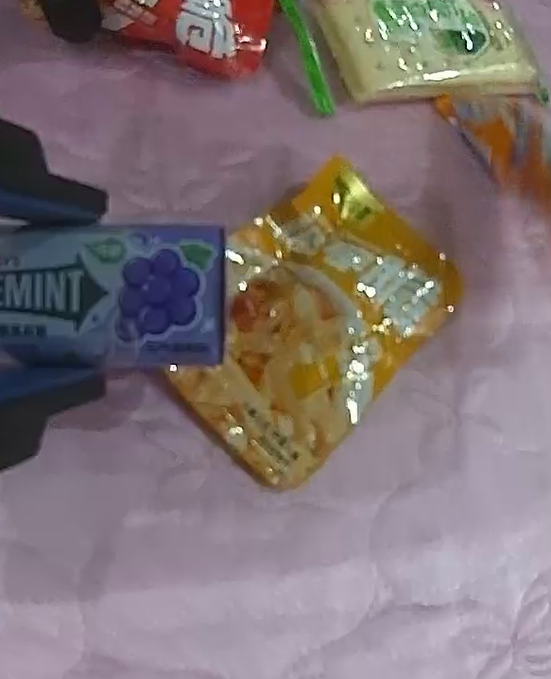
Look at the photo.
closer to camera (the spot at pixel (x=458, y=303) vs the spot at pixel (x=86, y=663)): The spot at pixel (x=86, y=663).
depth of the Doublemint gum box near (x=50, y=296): 4.1 inches.
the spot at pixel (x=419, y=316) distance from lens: 6.5 inches.
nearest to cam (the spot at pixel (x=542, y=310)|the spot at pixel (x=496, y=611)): The spot at pixel (x=496, y=611).
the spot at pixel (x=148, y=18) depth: 6.4 inches.
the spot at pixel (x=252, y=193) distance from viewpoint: 6.6 inches.
